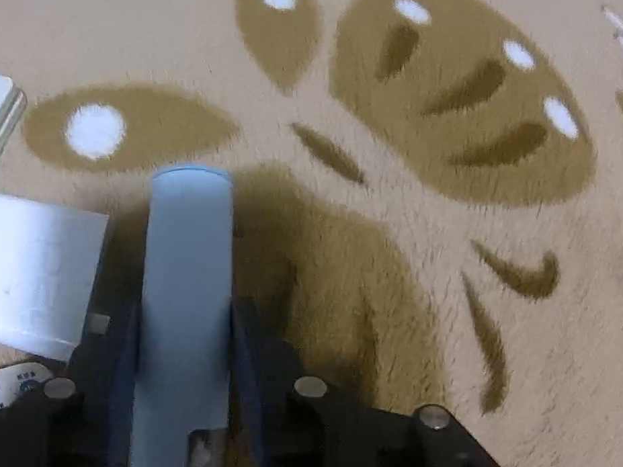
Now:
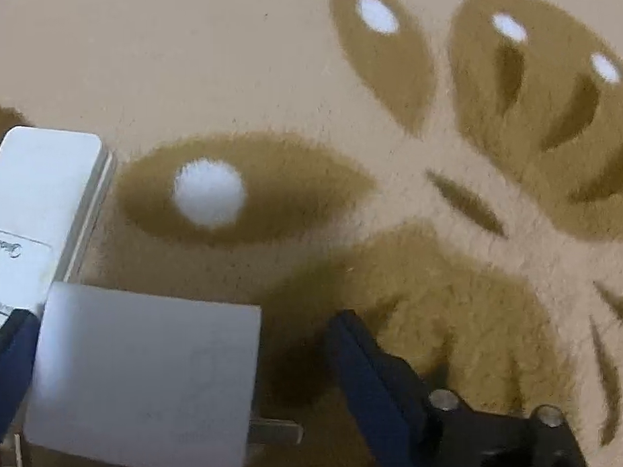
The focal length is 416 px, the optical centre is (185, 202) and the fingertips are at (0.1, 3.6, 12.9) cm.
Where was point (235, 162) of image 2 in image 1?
[121, 106]
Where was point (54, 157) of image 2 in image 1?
out of view
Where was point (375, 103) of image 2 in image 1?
[254, 65]
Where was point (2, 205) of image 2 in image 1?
out of view
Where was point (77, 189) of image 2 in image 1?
out of view
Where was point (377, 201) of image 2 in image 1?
[238, 145]
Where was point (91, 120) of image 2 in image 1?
[13, 69]
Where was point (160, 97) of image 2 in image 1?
[71, 54]
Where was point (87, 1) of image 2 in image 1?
out of view
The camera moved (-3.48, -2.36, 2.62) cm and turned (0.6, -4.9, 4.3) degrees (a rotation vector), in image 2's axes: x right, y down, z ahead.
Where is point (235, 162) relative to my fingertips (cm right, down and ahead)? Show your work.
In image 1: (121, 106)
Lens distortion: small
Without the rotation = (121, 106) rotated by (-0.6, 4.9, -4.3) degrees = (150, 115)
Shift in x = 150 − 235 = -85 px
Pixels from centre = 150 − 185 = -35 px
Depth = (focal length × move right − pixels from centre × move ahead) / shift = (416 × (-3.48) − (-35) × 2.62) / (-85) = (-1447.68 − (-91.7)) / (-85) = -1355.98 / (-85) = 16.0 cm
Right of the camera = (x − centre x) × depth / focal length = (235 − 185) × 16.0 / 416 = 1.9 cm
Down from the camera = (y − centre y) × depth / focal length = (162 − 202) × 16.0 / 416 = -1.5 cm
Offset = (right, down, depth) − fingertips = (1.9, -1.5, 16.0) − (0.1, 3.6, 12.9) = (1.8, -5.1, 3.1) cm
Between the fingers? no
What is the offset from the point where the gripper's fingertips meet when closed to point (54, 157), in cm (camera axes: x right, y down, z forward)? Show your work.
In image 1: out of view, so can't triangulate
Depth ≈ 14.9 cm
Right of the camera ≈ -4.9 cm
Down from the camera ≈ -1.7 cm
Offset = (right, down, depth) − fingertips = (-4.9, -1.7, 14.9) − (0.1, 3.6, 12.9) = (-5.0, -5.3, 2.0) cm
Between the fingers? no
